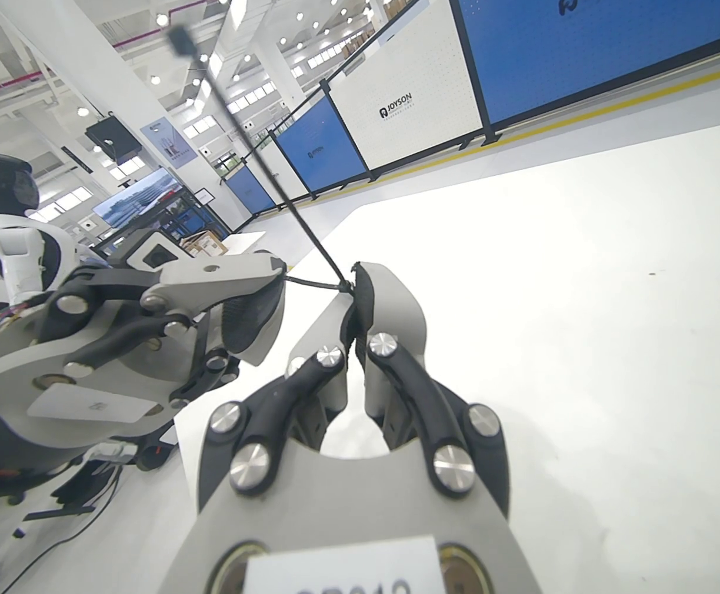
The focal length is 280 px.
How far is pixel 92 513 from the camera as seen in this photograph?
1.574m

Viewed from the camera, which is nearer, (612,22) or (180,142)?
(612,22)

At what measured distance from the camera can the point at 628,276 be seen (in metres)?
0.206

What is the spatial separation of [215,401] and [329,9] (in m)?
7.090

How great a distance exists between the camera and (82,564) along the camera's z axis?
133.8cm

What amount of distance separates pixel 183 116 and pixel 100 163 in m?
1.604

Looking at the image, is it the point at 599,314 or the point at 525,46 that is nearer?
the point at 599,314

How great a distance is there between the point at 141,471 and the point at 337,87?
10.990ft

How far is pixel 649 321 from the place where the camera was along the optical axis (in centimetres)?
17.9

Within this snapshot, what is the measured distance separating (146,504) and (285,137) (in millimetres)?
3738

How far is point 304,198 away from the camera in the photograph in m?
4.146

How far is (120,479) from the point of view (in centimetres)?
165.4

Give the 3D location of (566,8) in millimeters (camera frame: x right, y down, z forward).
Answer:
(1143, -1597, 1379)

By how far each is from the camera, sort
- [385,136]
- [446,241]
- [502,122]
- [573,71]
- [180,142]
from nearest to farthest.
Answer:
1. [446,241]
2. [573,71]
3. [502,122]
4. [385,136]
5. [180,142]

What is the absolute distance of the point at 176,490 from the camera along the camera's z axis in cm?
133.0

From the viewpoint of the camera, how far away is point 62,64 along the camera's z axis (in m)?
3.229

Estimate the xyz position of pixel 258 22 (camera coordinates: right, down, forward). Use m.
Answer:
(-1.731, -4.721, 4.313)

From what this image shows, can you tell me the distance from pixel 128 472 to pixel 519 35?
3.619 metres

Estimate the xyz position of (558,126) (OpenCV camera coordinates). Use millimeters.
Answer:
(1269, -1091, 1641)

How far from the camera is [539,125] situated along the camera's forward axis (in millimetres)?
1781

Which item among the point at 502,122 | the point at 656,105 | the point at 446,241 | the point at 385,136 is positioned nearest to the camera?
the point at 446,241

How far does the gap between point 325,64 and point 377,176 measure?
3.977 meters
